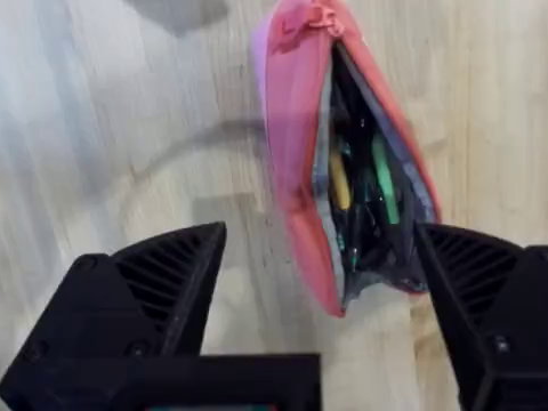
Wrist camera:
[INFO] range offset the point at x=537, y=212 behind the bag located at x=292, y=171: 8.5 cm
[INFO] range offset the point at x=412, y=371 behind the point at x=163, y=129: 5.7 cm
[INFO] range offset the point at x=156, y=233 behind the point at x=325, y=136: 10.2 cm
[INFO] range offset the point at x=254, y=329 behind the point at x=99, y=24: 6.2 cm
[INFO] Euclidean the point at x=412, y=371–the bag located at x=292, y=171: 24.9 cm
